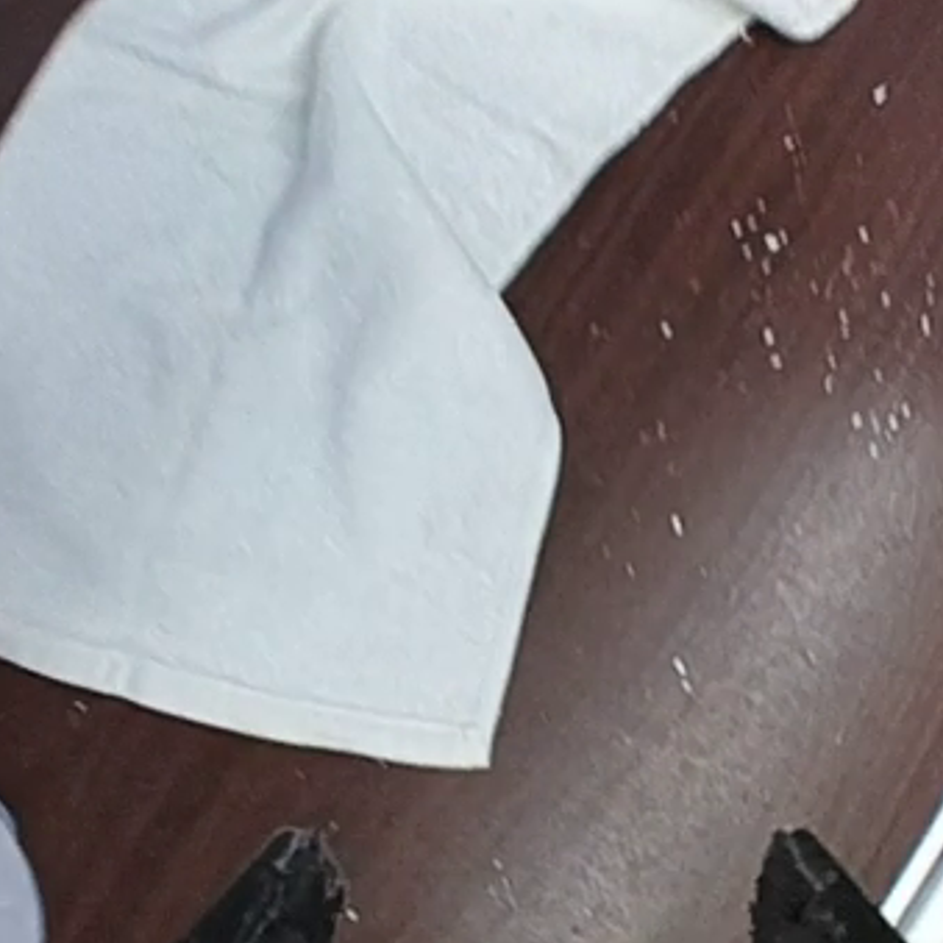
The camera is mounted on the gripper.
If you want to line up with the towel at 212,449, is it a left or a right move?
Left
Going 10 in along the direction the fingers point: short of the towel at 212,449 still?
Nope
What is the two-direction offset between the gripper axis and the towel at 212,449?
Left by 4.4 in, then down by 2.2 in
